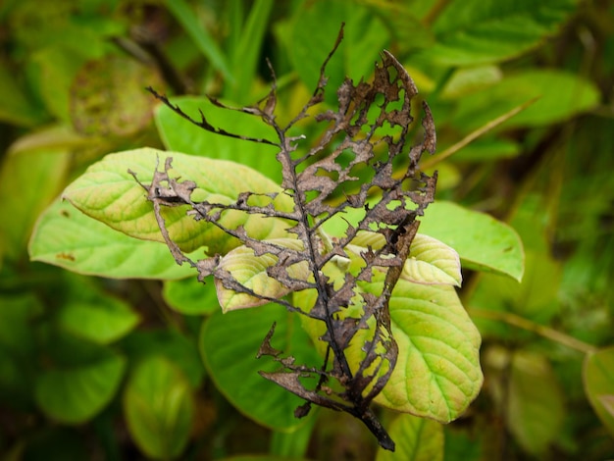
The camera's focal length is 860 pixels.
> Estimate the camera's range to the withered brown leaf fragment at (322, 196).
approx. 22.0 cm
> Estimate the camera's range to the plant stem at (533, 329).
approx. 33.4 cm
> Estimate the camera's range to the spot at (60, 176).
approx. 37.8 cm
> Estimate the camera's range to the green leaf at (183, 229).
approx. 21.9 cm
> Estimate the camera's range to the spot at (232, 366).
approx. 26.9 cm
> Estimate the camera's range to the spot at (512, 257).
approx. 24.7 cm
